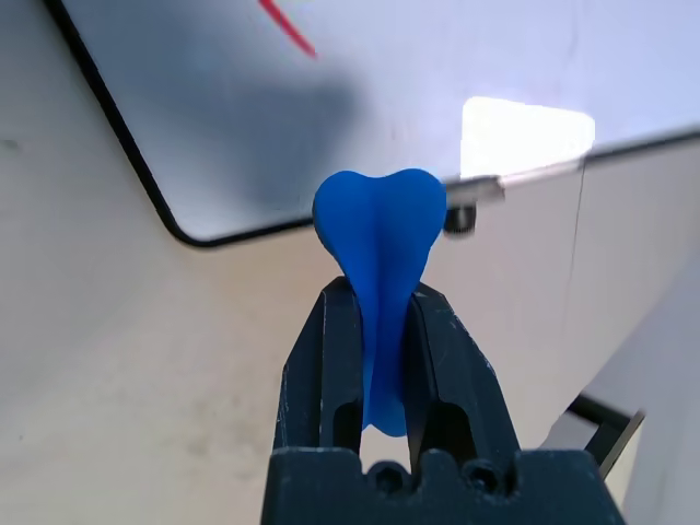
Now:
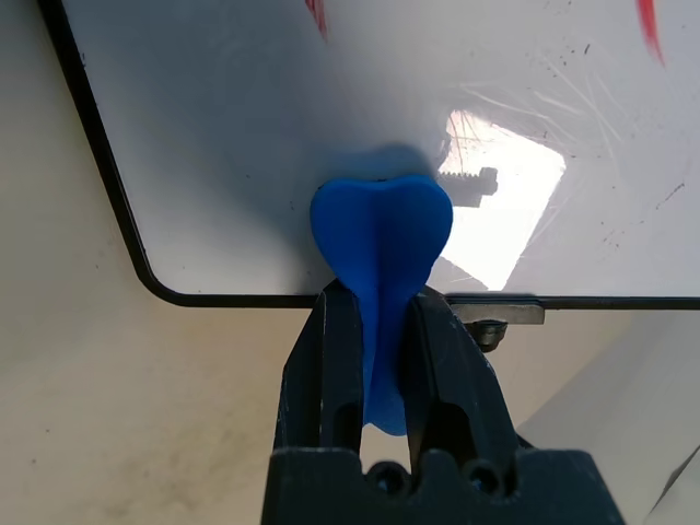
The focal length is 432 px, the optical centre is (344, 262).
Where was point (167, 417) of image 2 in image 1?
[220, 333]
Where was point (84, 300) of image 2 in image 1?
[128, 226]
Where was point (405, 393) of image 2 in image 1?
on the gripper
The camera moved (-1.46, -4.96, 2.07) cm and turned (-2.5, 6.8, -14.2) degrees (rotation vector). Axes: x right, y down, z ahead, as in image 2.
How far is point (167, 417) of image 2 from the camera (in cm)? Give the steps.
In image 1: (220, 333)
Lens distortion: small
Corrected for the turn = (220, 333) rotated by (2.5, -6.8, 14.2) degrees = (151, 276)
Parallax in y = 276 - 417 = -141 px
Pixels from centre = 276 - 262 = 14 px
Depth = (focal length × move down - pixels from centre × move ahead) / parallax = (432 × (-4.96) - 14 × 2.07) / (-141) = (-2142.72 - 28.98) / (-141) = -2171.7 / (-141) = 15.4 cm
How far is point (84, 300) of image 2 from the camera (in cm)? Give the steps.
In image 1: (128, 226)
Lens distortion: small
Corrected for the turn = (128, 226) rotated by (2.5, -6.8, 14.2) degrees = (78, 141)
Parallax in y = 141 - 300 = -159 px
Pixels from centre = 141 - 262 = -121 px
Depth = (focal length × move down - pixels from centre × move ahead) / parallax = (432 × (-4.96) - (-121) × 2.07) / (-159) = (-2142.72 - (-250.47)) / (-159) = -1892.25 / (-159) = 11.9 cm
